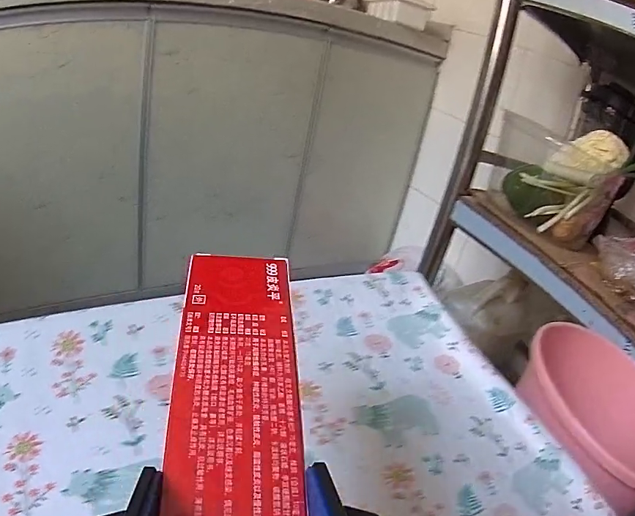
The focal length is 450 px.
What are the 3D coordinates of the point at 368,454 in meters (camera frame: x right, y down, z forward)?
(0.035, 0.118, 0.257)

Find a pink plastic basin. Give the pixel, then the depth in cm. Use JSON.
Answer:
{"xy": [606, 413], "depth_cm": 46.3}

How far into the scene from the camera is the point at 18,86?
26.04 inches

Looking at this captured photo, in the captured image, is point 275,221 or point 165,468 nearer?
point 165,468

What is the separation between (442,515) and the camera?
228 millimetres

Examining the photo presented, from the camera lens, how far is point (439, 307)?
0.41 meters

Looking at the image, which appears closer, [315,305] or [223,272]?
[223,272]

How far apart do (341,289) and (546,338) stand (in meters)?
0.23

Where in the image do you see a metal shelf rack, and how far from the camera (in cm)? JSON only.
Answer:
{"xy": [594, 282], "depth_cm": 54.5}

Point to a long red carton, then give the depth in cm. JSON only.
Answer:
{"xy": [236, 424], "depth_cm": 12.2}

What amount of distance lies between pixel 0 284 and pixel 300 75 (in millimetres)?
816

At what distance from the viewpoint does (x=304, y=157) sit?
43.58 inches

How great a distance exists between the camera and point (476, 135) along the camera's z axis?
0.67 meters

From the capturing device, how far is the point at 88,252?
908 millimetres

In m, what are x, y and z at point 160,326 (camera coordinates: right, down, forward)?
(-0.110, 0.046, 0.301)

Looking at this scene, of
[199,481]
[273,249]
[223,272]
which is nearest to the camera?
[199,481]

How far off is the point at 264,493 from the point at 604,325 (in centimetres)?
56.4

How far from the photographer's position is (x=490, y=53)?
61.8 cm

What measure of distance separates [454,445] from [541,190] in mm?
473

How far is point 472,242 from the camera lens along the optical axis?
1.18 m
